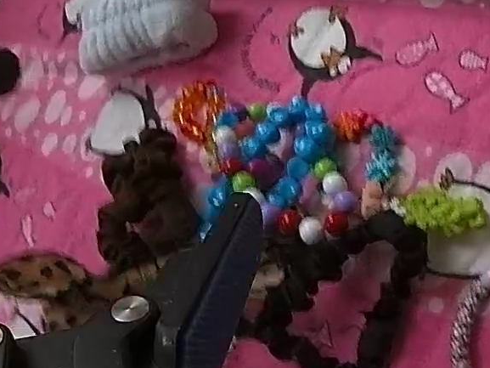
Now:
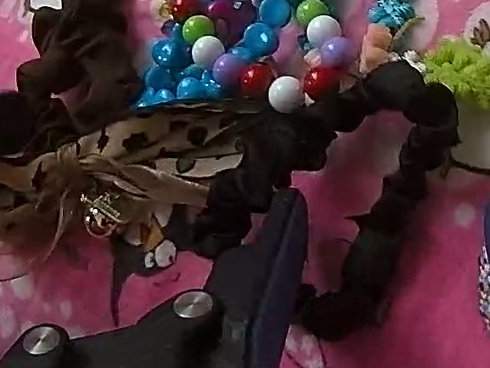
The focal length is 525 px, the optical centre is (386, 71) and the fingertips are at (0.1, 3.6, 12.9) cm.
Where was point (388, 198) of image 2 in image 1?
[384, 298]
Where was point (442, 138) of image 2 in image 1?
[416, 261]
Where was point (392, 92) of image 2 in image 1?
[383, 233]
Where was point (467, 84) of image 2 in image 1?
[435, 220]
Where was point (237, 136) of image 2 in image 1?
[278, 260]
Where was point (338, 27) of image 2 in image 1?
[344, 181]
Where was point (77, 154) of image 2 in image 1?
[157, 273]
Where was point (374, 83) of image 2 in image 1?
[371, 227]
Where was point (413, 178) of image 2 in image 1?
[400, 283]
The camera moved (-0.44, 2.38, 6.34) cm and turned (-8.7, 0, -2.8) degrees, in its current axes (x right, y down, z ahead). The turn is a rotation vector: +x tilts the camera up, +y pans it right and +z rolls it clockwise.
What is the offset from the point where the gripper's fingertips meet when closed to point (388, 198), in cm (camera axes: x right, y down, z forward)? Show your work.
Same point in image 1: (384, 298)
Lens distortion: noticeable, but triangulation still works here
Corrected for the turn = (384, 298) rotated by (8.7, 0, 2.8) degrees = (375, 208)
Parallax in x = 375 − 388 = -13 px
Pixels from centre = 375 − 386 = -11 px
Depth = (focal length × move right − pixels from centre × move ahead) / parallax = (525 × (-0.44) − (-11) × 6.34) / (-13) = (-231 − (-69.74)) / (-13) = -161.26 / (-13) = 12.4 cm
Right of the camera = (x − centre x) × depth / focal length = (388 − 386) × 12.4 / 525 = 0.0 cm
Down from the camera = (y − centre y) × depth / focal length = (198 − 71) × 12.4 / 525 = 3.0 cm
From the fingertips = (right, down, depth) − fingertips = (0.0, 3.0, 12.4) − (0.1, 3.6, 12.9) = (-0.1, -0.6, -0.5) cm
If I closed now, would that point be between the fingertips? yes
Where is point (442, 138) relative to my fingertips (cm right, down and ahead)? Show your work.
Same point in image 1: (416, 261)
Lens distortion: too large to triangulate
Estimated depth ≈ 12.2 cm
Right of the camera = (x − centre x) × depth / focal length = (442 − 386) × 12.2 / 525 = 1.3 cm
Down from the camera = (y − centre y) × depth / focal length = (138 − 71) × 12.2 / 525 = 1.6 cm
From the fingertips = (right, down, depth) − fingertips = (1.3, 1.6, 12.2) − (0.1, 3.6, 12.9) = (1.2, -2.0, -0.7) cm
If I closed now, would that point be between the fingertips? no
